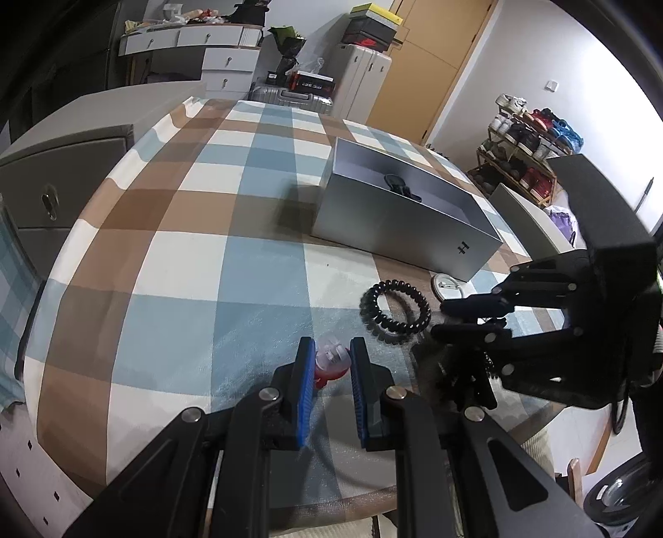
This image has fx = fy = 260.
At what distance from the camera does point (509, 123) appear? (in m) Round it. 1.12 metres
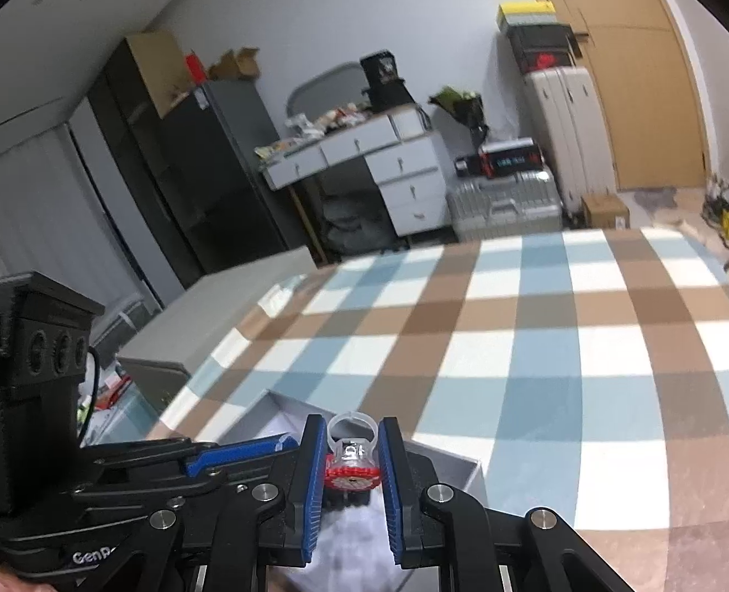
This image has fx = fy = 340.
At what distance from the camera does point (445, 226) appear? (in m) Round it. 1.68 metres
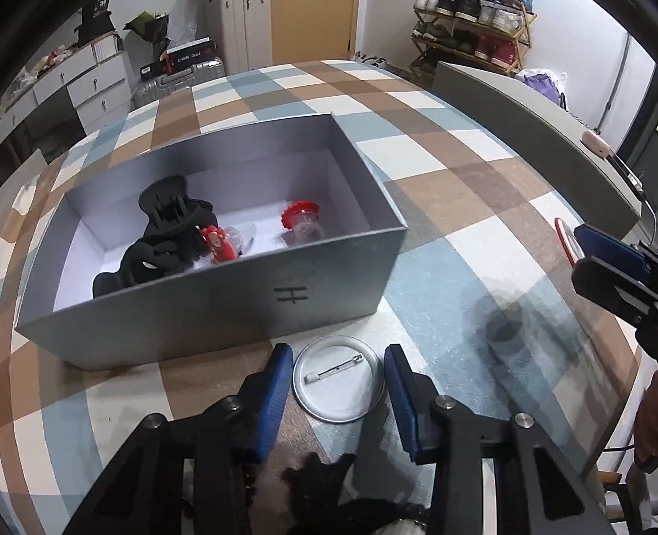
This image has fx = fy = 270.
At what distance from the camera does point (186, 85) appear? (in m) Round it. 0.94 metres
